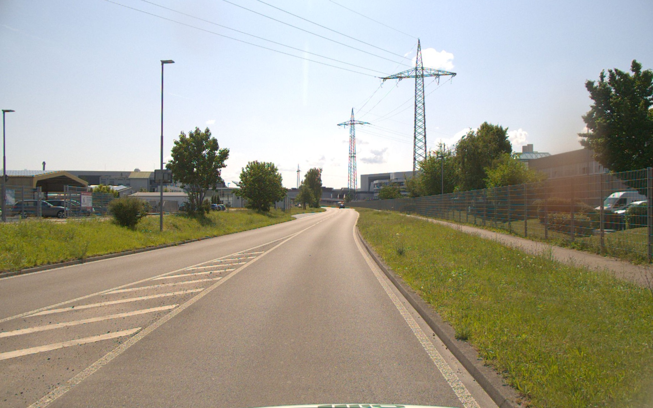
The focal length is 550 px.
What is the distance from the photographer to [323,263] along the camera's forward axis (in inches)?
572

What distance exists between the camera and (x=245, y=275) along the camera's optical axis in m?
12.1

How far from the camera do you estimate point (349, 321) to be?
7.29m

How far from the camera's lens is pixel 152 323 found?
7.17 m

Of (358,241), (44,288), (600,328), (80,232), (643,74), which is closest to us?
(600,328)

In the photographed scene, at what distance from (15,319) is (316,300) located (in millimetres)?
4287

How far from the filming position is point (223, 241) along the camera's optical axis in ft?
81.9

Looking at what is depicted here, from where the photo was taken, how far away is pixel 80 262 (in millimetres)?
14568

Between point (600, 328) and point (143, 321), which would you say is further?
point (143, 321)

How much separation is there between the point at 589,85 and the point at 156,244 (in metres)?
23.8

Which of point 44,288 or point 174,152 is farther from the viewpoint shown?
point 174,152

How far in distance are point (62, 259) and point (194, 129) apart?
29.3m

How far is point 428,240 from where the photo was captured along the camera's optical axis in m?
19.9

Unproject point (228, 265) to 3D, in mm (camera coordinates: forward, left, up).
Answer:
(14062, 2658, -1578)

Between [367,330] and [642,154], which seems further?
[642,154]

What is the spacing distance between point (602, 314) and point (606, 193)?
896 cm

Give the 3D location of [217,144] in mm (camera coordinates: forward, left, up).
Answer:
(41288, 8621, 4010)

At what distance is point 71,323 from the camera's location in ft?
23.6

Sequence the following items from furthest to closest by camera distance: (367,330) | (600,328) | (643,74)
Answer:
(643,74) > (367,330) > (600,328)

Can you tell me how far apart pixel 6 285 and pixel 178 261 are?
512 cm

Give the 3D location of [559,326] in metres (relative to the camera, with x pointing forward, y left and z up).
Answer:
(5.97, -2.48, -1.31)

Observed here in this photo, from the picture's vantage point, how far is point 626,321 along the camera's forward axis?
6.42 metres

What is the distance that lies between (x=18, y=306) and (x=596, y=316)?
8236 mm
